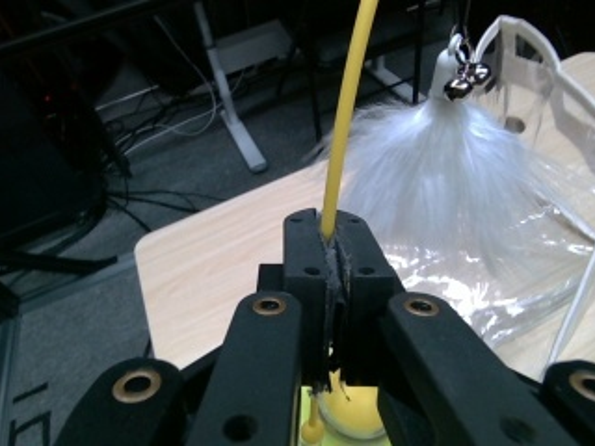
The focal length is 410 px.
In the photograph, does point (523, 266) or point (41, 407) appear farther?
point (41, 407)

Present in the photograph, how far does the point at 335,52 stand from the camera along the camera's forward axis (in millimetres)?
1347

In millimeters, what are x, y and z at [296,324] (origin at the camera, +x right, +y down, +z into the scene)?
(0, 17, 68)

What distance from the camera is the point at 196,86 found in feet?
6.943

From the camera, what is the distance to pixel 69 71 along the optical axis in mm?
1267

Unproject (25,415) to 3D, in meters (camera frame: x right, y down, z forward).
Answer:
(-0.746, 0.527, 1.075)

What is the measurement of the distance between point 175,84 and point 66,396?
5.187 feet

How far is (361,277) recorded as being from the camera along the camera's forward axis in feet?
0.264

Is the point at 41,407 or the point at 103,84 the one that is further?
the point at 103,84

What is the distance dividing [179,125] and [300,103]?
2.016ft

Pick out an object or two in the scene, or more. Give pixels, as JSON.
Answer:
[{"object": "thin yellow wand", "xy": [348, 112]}, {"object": "small bell", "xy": [465, 82]}]

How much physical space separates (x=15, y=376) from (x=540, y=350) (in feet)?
4.467

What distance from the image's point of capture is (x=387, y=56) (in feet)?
6.756

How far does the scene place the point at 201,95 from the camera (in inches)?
85.06

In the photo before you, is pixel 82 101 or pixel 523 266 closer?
pixel 523 266

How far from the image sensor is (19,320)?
51.34 inches

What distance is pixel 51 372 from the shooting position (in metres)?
1.152

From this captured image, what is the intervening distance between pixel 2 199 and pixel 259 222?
1.269 meters
